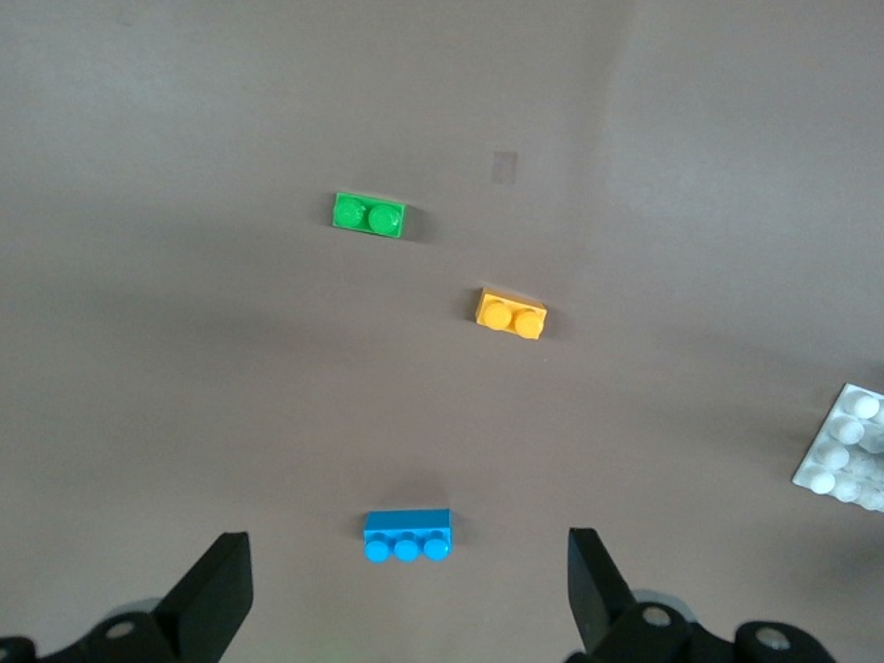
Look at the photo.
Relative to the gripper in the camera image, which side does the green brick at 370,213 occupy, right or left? left
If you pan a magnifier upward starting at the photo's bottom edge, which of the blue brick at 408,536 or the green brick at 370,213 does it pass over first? the blue brick
